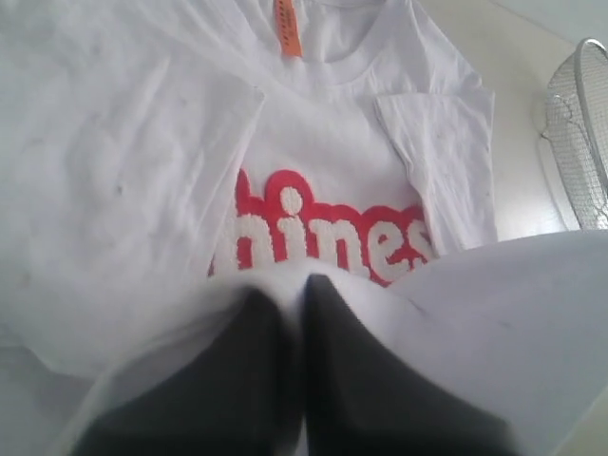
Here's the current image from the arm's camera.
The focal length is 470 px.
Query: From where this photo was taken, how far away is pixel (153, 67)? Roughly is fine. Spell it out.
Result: two hundred fifty-nine millimetres
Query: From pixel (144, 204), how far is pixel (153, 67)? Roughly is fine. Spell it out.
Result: eighty millimetres
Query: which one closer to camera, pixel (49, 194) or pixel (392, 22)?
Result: pixel (49, 194)
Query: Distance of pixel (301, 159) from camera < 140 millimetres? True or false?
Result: false
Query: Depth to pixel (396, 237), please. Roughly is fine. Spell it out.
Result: three hundred forty-nine millimetres
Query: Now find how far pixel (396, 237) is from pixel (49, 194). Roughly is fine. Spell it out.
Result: two hundred thirty-two millimetres
